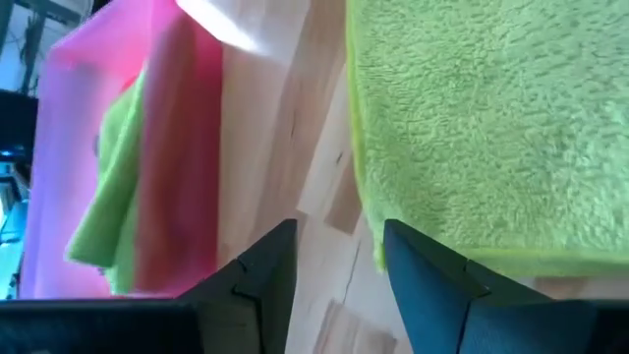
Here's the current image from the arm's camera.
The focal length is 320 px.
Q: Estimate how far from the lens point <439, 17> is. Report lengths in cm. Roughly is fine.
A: 16 cm
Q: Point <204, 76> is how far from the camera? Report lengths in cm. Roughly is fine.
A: 24 cm
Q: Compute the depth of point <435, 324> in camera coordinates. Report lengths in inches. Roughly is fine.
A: 3 in
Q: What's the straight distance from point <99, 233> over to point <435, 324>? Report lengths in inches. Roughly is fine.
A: 8 in
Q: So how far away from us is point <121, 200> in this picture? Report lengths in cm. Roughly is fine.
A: 19 cm
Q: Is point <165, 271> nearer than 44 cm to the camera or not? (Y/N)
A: Y
